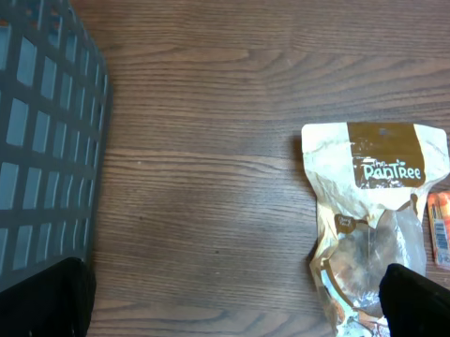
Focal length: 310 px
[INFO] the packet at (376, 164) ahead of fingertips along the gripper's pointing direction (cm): 17.7
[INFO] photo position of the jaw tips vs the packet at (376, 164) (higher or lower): lower
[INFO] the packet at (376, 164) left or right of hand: right
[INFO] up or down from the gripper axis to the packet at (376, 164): down
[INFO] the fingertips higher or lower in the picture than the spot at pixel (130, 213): lower
